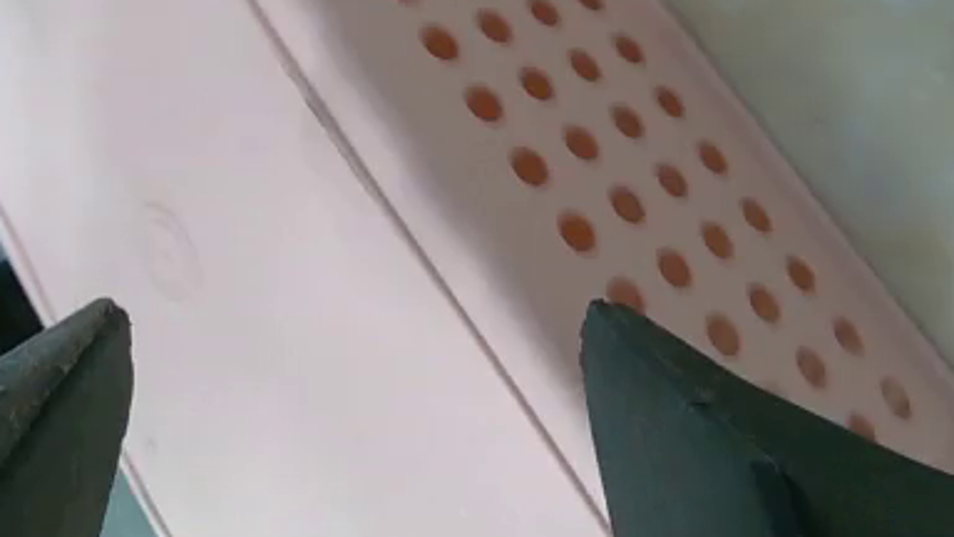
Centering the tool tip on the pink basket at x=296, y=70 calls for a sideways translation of 0.5 in left.
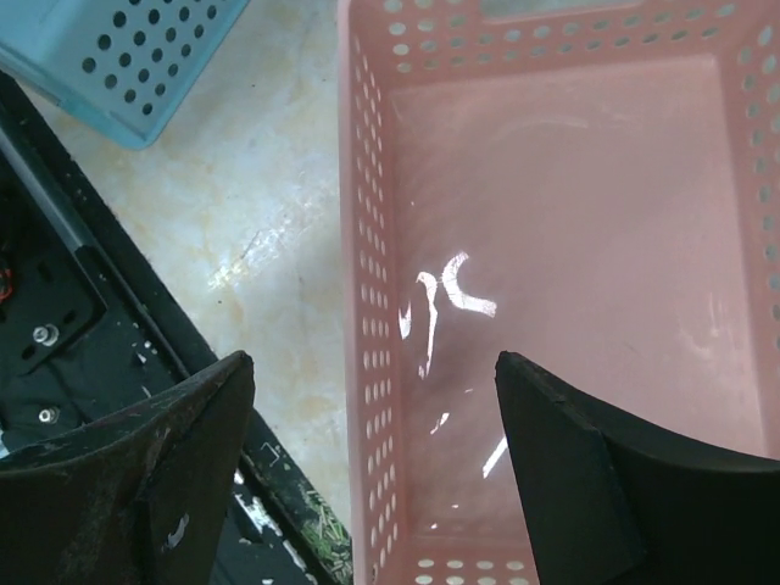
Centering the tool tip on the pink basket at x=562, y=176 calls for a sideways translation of 4.1 in right.
